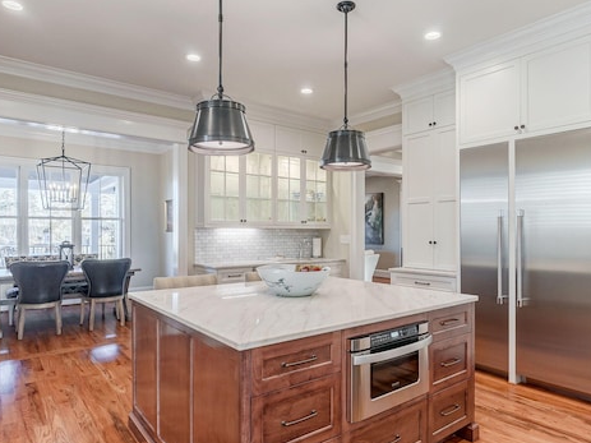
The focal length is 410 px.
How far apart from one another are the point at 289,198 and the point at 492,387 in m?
3.27

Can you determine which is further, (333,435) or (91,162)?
(91,162)

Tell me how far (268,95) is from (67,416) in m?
3.67

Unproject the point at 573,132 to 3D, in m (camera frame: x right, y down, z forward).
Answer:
(2.01, -0.64, 3.01)

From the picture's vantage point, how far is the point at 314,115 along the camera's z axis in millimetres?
5649

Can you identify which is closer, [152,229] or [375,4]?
[375,4]

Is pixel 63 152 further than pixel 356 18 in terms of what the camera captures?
Yes

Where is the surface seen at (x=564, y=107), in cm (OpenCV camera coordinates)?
(198, -84, 307)

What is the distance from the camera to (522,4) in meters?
2.88

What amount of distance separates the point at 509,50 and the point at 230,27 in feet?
7.40

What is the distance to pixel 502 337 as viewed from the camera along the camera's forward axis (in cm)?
339

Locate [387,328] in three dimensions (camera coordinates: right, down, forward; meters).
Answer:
(0.43, 0.51, 1.94)

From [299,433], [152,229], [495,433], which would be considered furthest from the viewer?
[152,229]

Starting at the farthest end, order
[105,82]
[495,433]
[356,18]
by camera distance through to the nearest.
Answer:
1. [105,82]
2. [356,18]
3. [495,433]

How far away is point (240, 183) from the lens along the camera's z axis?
5.12 m

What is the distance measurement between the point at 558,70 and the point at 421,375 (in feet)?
8.31

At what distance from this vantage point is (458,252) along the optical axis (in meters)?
3.71

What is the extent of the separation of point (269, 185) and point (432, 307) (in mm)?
3536

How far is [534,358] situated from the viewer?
3.19 metres

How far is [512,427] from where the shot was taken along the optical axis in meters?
2.58

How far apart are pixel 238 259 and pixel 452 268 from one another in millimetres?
2637

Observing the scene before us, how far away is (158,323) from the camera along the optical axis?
2124 mm

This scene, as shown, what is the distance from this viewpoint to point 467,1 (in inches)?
112
